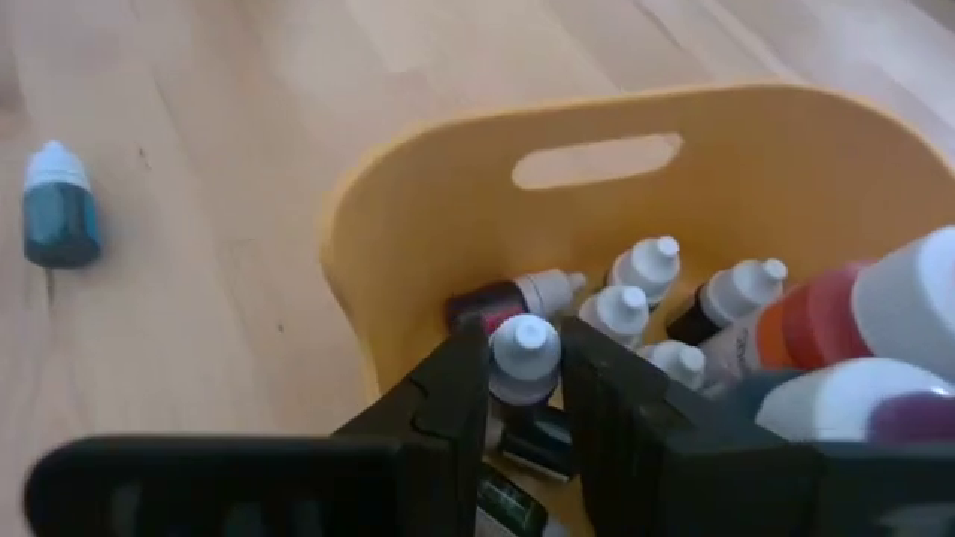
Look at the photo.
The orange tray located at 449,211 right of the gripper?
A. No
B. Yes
A

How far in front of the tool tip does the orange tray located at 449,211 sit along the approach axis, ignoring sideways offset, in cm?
2.7 cm.

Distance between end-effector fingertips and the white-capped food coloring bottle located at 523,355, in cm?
1.1 cm.

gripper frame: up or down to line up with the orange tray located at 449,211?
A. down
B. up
B

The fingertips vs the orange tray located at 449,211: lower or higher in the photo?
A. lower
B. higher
A

